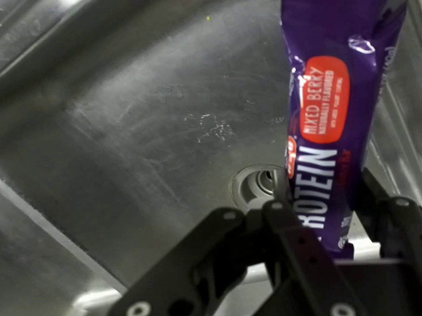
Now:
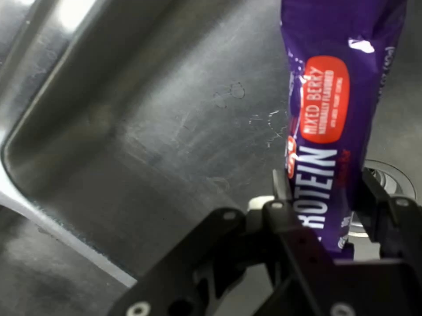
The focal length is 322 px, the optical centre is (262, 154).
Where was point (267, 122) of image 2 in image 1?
[199, 122]
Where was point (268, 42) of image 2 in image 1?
[205, 60]
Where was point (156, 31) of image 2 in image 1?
[112, 32]
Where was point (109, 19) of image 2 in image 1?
[68, 32]
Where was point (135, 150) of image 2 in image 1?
[82, 124]
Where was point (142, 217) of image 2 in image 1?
[79, 183]
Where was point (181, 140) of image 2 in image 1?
[124, 123]
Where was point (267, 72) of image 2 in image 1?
[202, 83]
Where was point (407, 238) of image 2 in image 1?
on the gripper
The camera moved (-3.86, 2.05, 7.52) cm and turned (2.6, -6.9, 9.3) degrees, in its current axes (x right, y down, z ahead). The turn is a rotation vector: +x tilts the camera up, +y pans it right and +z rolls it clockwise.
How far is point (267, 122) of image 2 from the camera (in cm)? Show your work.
Same point in image 1: (199, 122)
Lens distortion: small
Without the rotation = (199, 122) rotated by (-2.6, 6.9, -9.3) degrees = (235, 144)
Parallax in x = 235 - 267 = -32 px
Pixels from centre = 235 - 262 = -27 px
Depth = (focal length * move right - pixels from centre * move ahead) / parallax = (322 * (-3.86) - (-27) * 7.52) / (-32) = (-1242.92 - (-203.04)) / (-32) = -1039.88 / (-32) = 32.5 cm
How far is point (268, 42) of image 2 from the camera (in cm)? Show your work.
Same point in image 1: (205, 60)
Lens distortion: small
Without the rotation = (205, 60) rotated by (-2.6, 6.9, -9.3) degrees = (232, 84)
Parallax in y = 84 - 42 = 42 px
Pixels from centre = 84 - 154 = -70 px
Depth = (focal length * move down - pixels from centre * move ahead) / parallax = (322 * 2.05 - (-70) * 7.52) / 42 = (660.1 - (-526.4)) / 42 = 1186.5 / 42 = 28.2 cm
